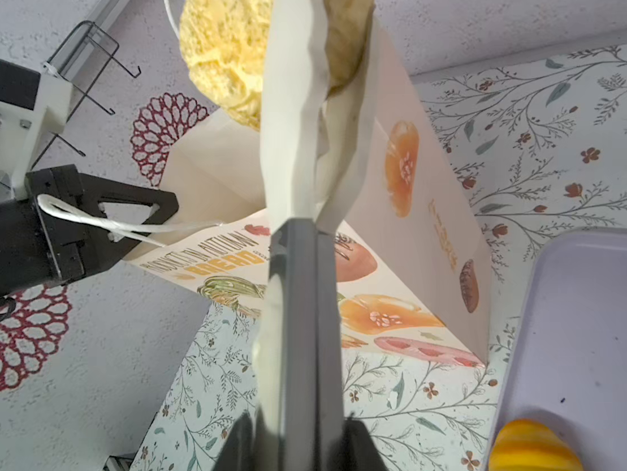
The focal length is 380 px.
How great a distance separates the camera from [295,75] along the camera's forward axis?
0.090m

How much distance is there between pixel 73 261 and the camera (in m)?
0.229

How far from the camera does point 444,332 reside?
304 mm

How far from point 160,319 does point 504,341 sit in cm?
56.3

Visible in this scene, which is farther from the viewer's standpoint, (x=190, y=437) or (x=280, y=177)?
(x=190, y=437)

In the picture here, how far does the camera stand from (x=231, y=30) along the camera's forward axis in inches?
5.03

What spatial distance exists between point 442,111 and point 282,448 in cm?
54.5

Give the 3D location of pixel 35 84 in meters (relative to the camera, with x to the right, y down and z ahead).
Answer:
(-0.194, -0.099, 0.255)

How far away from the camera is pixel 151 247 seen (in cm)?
27.6

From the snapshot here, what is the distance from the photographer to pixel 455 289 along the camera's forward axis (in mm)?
313

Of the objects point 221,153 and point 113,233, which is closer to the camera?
point 113,233

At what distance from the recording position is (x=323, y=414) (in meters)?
0.075

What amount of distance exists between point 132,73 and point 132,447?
594 millimetres

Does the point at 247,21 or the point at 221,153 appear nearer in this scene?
the point at 247,21

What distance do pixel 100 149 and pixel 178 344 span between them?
35.4 centimetres

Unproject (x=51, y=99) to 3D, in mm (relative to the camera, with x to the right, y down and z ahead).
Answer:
(-187, -91, 261)

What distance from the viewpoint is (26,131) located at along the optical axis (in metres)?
0.252

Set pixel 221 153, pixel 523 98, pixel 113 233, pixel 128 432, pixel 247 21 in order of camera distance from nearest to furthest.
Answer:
pixel 247 21, pixel 113 233, pixel 221 153, pixel 523 98, pixel 128 432

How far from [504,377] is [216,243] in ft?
0.902

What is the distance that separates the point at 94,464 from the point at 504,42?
2.902 ft

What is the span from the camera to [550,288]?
1.157ft

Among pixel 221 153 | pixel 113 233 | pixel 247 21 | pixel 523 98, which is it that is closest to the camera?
pixel 247 21

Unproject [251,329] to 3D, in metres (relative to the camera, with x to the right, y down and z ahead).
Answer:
(-0.095, 0.132, 0.576)
